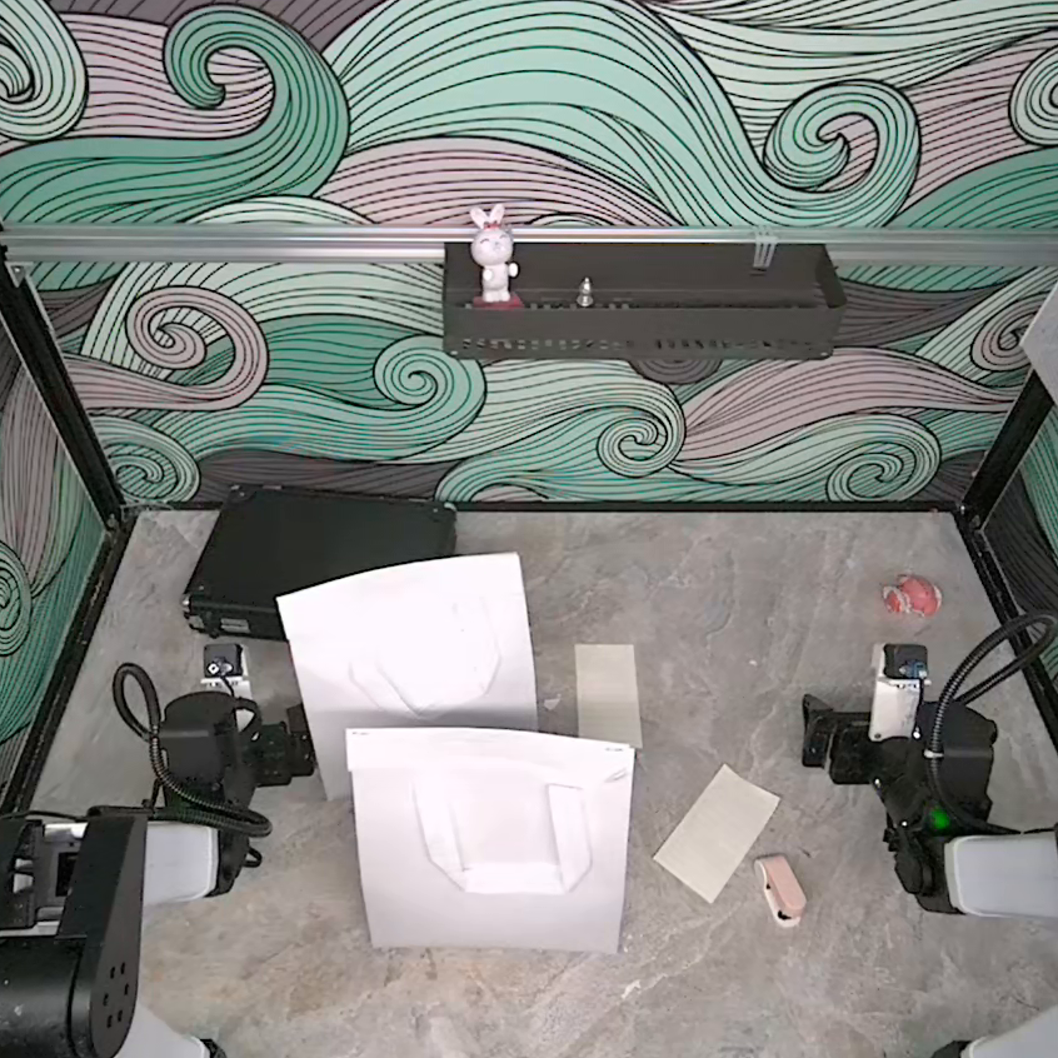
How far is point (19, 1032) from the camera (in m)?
0.444
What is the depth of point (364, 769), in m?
0.736
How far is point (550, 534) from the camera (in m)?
1.214
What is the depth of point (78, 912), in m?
0.475
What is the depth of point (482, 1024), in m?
0.817
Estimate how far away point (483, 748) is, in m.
0.730
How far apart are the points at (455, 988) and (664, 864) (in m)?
0.237
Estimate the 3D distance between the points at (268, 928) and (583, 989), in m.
0.305
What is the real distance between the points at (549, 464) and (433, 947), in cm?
63.4
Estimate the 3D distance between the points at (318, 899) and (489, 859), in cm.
21.8
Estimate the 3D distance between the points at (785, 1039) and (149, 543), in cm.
93.5
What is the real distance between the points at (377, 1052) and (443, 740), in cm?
31.2
